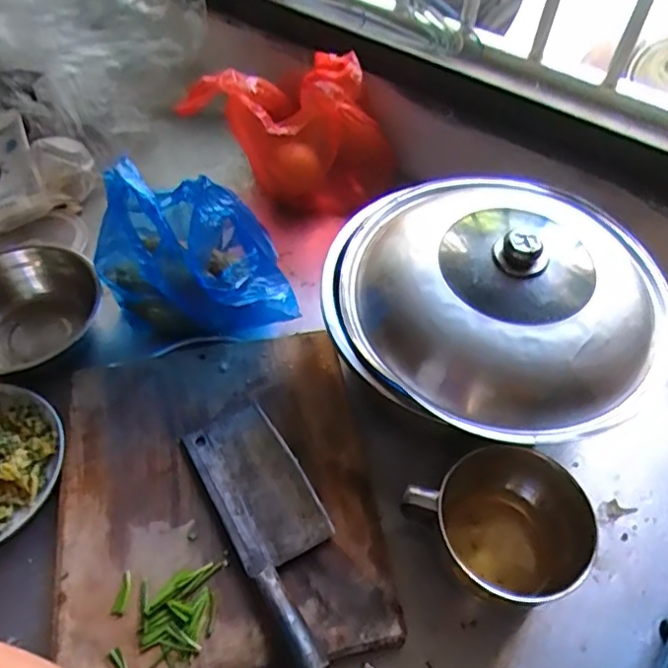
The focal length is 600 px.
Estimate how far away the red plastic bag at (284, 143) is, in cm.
85.3
